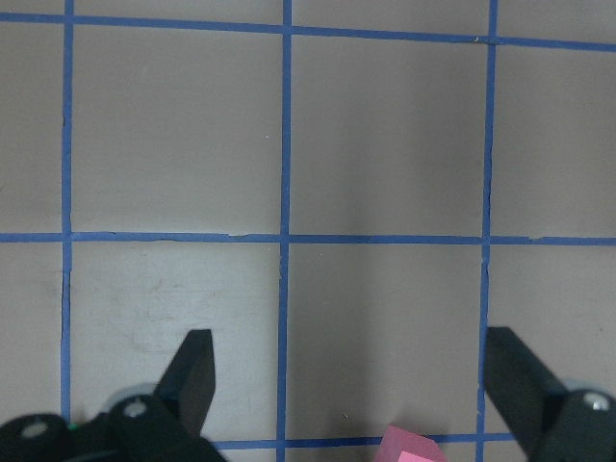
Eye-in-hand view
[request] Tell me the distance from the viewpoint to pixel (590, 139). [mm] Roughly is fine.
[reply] Pixel (590, 139) sits about 540 mm away.
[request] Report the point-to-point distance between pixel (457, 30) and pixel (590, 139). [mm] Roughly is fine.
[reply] Estimated: 207 mm.
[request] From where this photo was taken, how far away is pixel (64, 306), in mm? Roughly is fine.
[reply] About 492 mm.
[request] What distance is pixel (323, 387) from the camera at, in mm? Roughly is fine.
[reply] Close to 520 mm.
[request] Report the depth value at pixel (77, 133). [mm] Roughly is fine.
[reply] Its depth is about 488 mm.
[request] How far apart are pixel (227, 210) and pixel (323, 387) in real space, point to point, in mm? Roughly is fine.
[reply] Approximately 232 mm.
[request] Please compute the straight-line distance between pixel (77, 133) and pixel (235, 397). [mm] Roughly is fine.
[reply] I get 341 mm.
